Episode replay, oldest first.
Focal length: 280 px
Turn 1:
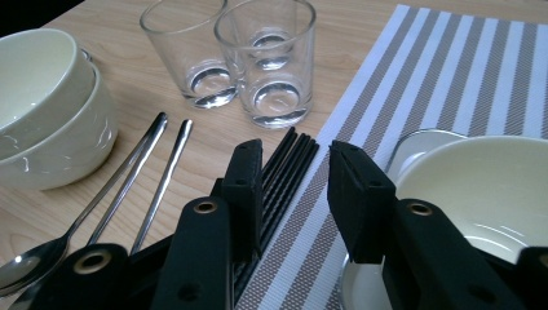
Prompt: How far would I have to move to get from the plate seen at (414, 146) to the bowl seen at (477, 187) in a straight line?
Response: The distance from the plate seen at (414, 146) to the bowl seen at (477, 187) is 0.063 m.

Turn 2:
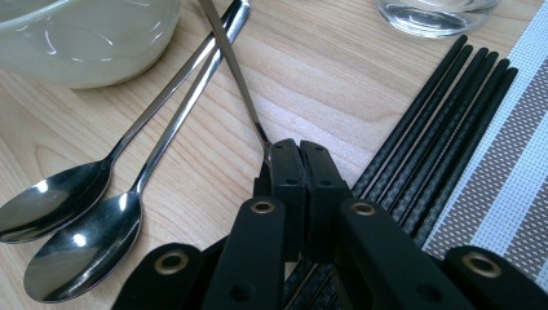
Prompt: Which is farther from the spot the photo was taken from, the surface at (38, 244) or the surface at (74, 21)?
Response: Comparing how far the surface at (38, 244) and the surface at (74, 21) are from the camera, the farther is the surface at (38, 244).

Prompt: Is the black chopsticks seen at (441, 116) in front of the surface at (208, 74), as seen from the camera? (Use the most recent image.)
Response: Yes

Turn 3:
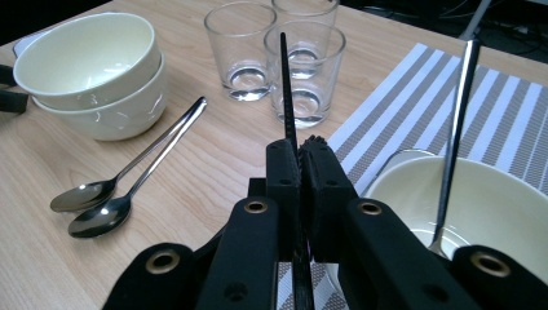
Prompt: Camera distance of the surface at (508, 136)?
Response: The surface at (508, 136) has a depth from the camera of 0.281 m.

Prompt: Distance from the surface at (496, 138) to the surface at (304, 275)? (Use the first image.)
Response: The 3D distance between the surface at (304, 275) and the surface at (496, 138) comes to 0.126 m.

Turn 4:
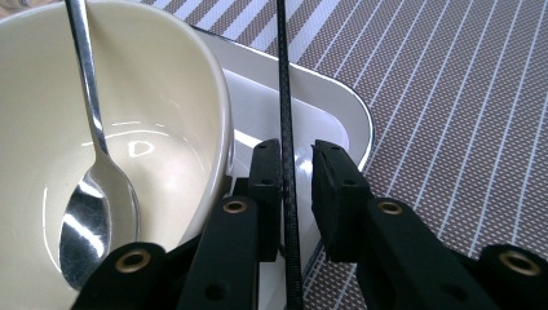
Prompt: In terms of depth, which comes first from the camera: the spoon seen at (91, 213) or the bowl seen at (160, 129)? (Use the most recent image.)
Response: Of the spoon seen at (91, 213) and the bowl seen at (160, 129), nearest the camera position is the spoon.

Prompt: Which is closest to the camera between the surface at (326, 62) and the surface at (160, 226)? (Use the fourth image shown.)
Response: Out of the surface at (326, 62) and the surface at (160, 226), closest to the camera is the surface at (160, 226).

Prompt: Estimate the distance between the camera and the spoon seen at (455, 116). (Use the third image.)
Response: The spoon seen at (455, 116) has a depth from the camera of 0.179 m.

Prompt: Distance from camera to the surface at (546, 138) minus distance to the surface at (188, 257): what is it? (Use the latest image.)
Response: With the surface at (188, 257) set to zero depth, the surface at (546, 138) sits at 0.072 m.

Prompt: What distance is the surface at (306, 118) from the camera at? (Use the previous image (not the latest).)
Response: The camera sees the surface at (306, 118) at a depth of 0.290 m.

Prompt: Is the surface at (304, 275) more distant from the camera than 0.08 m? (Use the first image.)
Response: Yes

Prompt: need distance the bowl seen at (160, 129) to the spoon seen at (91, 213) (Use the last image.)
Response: The 3D distance between the bowl seen at (160, 129) and the spoon seen at (91, 213) comes to 0.050 m.

